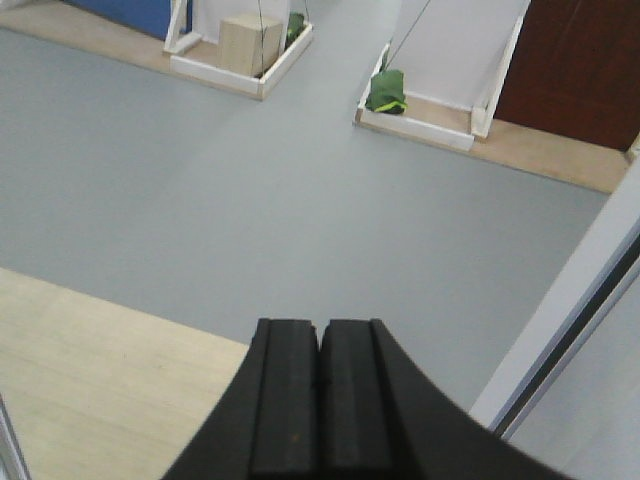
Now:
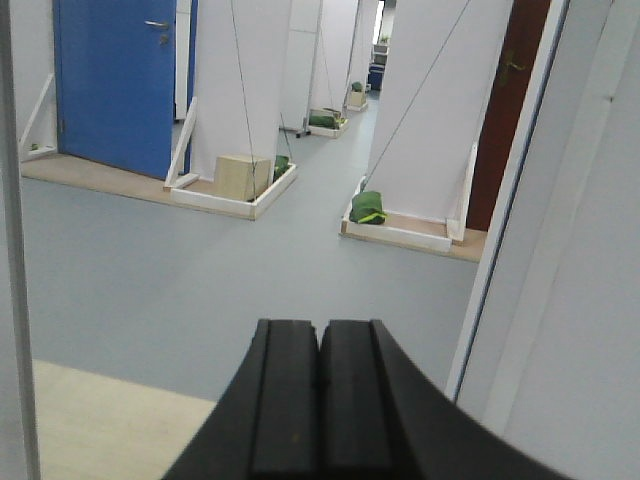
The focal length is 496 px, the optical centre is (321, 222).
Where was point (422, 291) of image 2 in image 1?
[436, 201]
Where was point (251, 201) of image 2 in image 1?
[259, 77]
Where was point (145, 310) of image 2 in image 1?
[141, 216]
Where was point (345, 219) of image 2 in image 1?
[361, 106]
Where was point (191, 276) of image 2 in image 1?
[191, 174]
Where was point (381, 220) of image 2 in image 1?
[400, 110]
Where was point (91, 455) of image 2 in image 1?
[86, 391]
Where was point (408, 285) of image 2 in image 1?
[422, 193]
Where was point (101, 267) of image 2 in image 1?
[94, 159]
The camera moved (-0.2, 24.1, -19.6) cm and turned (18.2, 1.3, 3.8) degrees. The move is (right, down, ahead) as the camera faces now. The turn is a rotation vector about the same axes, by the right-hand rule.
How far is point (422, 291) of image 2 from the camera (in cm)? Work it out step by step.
Match in image 1: (436, 201)
Lens distortion: small
Corrected for the turn = (436, 201) rotated by (-18.2, -1.3, -3.8) degrees = (432, 354)
Shift in y = 354 - 291 = 63 px
Pixels from centre = 354 - 222 = 132 px
Depth = (focal length * move down - pixels from centre * move ahead) / shift = (496 * 24.1 - 132 * (-19.6)) / 63 = (11953.6 - (-2587.2)) / 63 = 14540.8 / 63 = 230.8 cm
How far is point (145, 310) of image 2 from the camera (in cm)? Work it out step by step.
Match in image 1: (141, 216)
Lens distortion: small
Corrected for the turn = (141, 216) rotated by (-18.2, -1.3, -3.8) degrees = (124, 393)
Shift in y = 393 - 310 = 83 px
Pixels from centre = 393 - 222 = 171 px
Depth = (focal length * move down - pixels from centre * move ahead) / shift = (496 * 24.1 - 171 * (-19.6)) / 83 = (11953.6 - (-3351.6)) / 83 = 15305.2 / 83 = 184.4 cm
